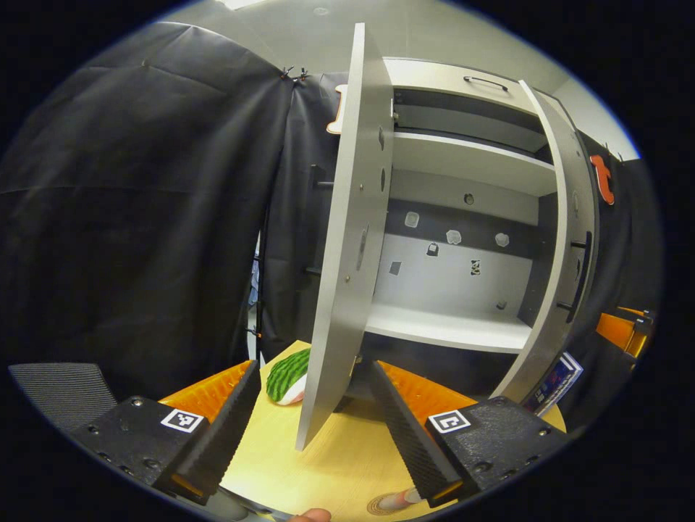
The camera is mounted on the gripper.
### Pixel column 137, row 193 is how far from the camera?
Around 340 mm.

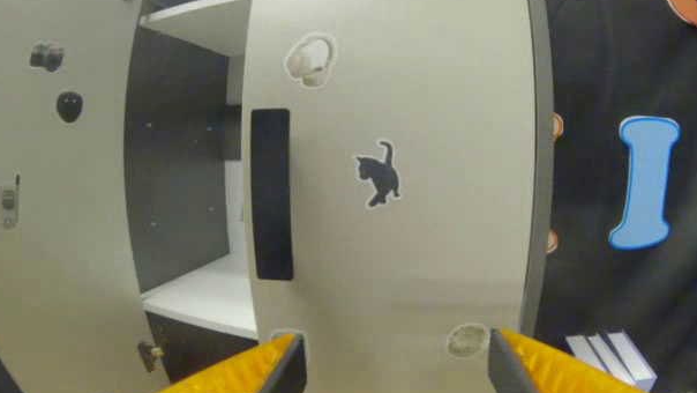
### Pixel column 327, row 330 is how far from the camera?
Around 300 mm.

